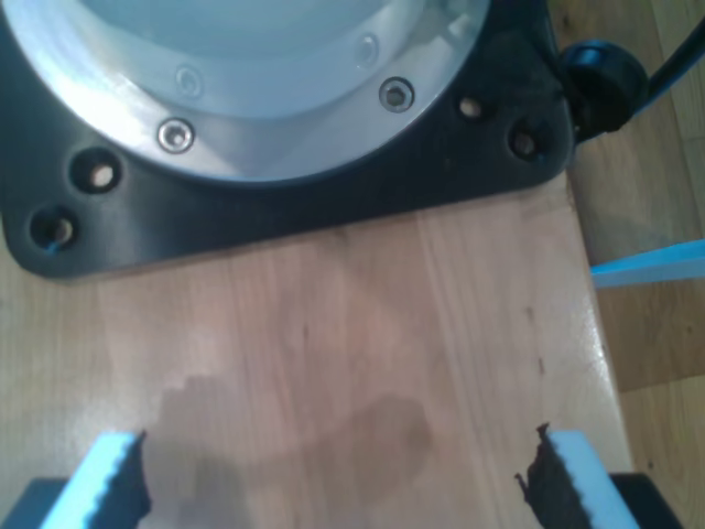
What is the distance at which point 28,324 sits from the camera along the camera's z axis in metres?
0.171

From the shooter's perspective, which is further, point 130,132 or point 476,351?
point 476,351

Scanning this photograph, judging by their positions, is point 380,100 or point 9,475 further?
point 9,475

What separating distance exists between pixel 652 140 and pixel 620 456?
0.915m

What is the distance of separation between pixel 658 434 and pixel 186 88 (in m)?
0.973

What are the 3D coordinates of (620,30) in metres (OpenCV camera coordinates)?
(0.388, -0.348, 0.987)

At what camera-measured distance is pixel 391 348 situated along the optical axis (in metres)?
0.177

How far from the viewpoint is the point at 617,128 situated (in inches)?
7.42

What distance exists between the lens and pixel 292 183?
15.9 cm

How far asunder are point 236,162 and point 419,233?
0.174 feet

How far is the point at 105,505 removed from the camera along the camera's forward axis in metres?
0.106

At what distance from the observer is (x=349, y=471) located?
0.574 ft

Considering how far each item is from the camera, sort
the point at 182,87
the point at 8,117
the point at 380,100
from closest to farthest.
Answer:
the point at 182,87 → the point at 380,100 → the point at 8,117

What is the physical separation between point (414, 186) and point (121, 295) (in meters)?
0.081

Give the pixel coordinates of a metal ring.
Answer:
(277, 122)

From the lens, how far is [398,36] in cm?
11.3

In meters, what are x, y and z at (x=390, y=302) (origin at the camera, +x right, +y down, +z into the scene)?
(0.010, 0.009, 0.178)

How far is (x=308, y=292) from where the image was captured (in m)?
0.177
